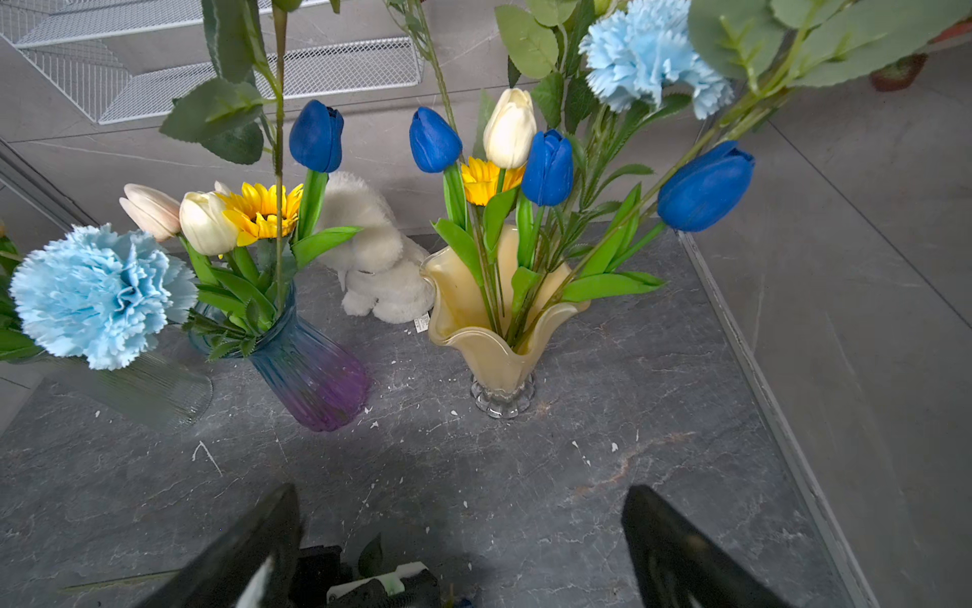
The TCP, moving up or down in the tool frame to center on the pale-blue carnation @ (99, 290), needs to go 2 centimeters up.
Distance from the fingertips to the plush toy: 35 centimeters.
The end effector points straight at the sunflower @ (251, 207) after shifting 18 centimeters left and 3 centimeters up.
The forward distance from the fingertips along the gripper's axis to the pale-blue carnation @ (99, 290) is 9 centimeters.
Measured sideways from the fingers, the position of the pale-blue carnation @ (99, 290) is 18 centimeters left.
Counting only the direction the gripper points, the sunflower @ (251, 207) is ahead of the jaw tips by 22 centimeters.
